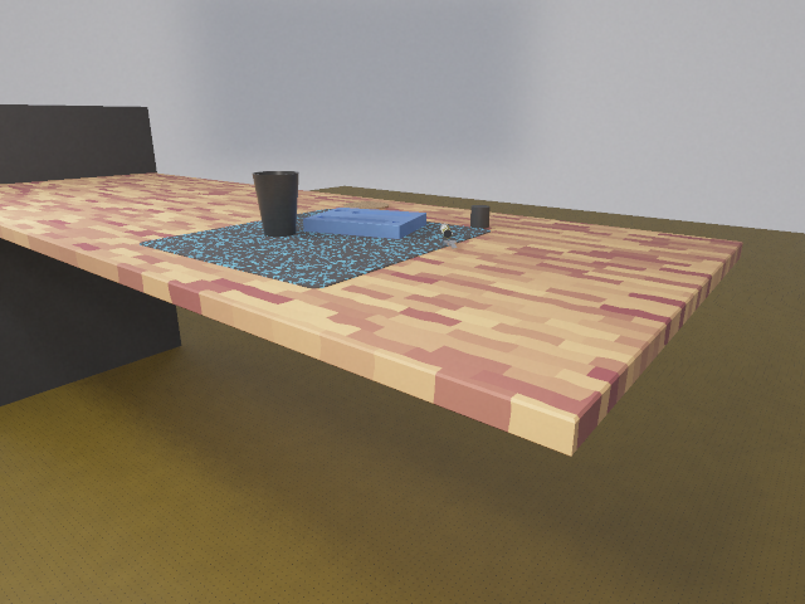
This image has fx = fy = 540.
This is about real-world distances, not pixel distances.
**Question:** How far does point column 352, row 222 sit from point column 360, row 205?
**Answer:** 29.7 centimeters

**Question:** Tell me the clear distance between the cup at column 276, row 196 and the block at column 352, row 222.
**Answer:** 1.3 centimeters

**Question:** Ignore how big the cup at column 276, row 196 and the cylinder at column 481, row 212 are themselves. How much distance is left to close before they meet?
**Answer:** 29.2 centimeters

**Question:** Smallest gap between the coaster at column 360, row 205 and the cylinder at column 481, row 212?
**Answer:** 25.3 centimeters

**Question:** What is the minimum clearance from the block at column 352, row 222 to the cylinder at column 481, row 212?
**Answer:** 7.7 centimeters

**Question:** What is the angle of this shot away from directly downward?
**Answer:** 71 deg

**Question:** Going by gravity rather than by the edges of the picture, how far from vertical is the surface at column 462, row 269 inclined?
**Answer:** 90 deg

